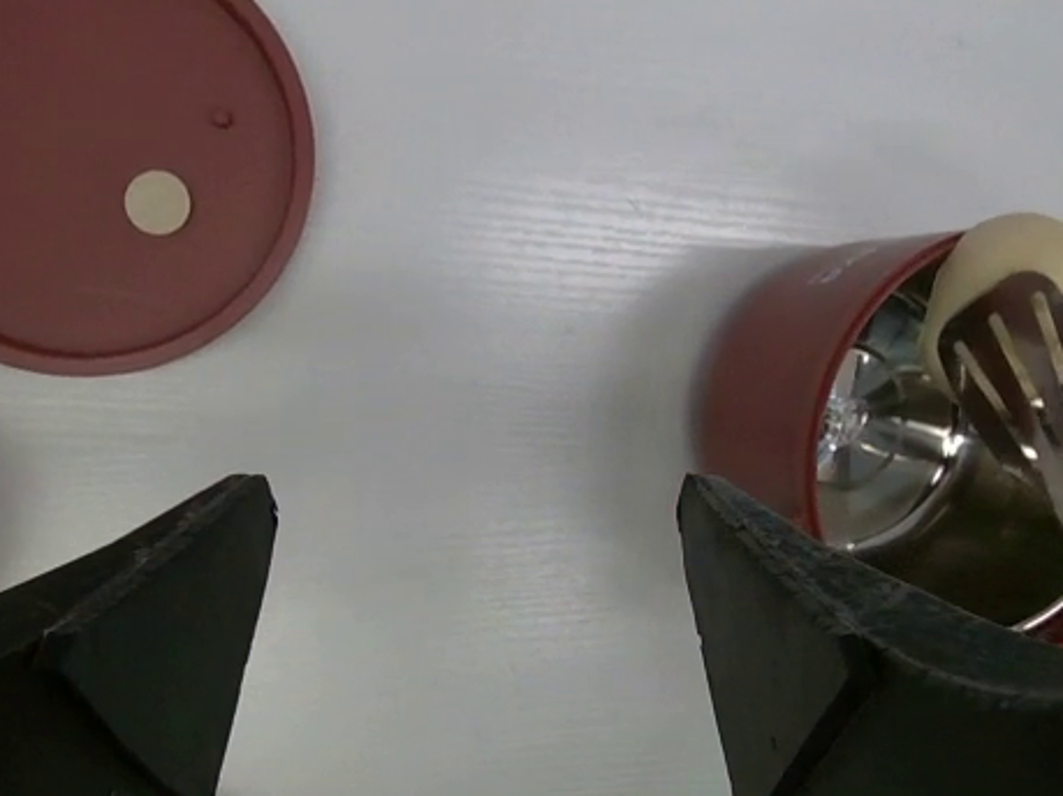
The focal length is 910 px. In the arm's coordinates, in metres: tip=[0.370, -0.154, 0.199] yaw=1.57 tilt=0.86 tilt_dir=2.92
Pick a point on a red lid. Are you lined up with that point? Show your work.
Red lid: pixel (72, 123)
Going straight down, the gripper lands at: (365, 409)
Offset right in the picture: about -0.094 m
Offset up in the picture: about 0.096 m
Picture right, in the arm's axes = (cos(yaw), sin(yaw)) = (cos(1.57), sin(1.57)) = (0.001, 1.000)
Picture up, in the arm's axes = (-sin(yaw), cos(yaw)) = (-1.000, 0.001)
Move = offset right * picture right + offset up * picture up = -0.094 * (0.001, 1.000) + 0.096 * (-1.000, 0.001) = (-0.096, -0.094) m
Goal = tip + move = (0.370, -0.154) + (-0.096, -0.094) = (0.274, -0.248) m
Length of the move = sqrt((-0.096)^2 + (-0.094)^2) = 0.134 m
Lined up (within 0.02 m)? 0.134 >= 0.02, so no
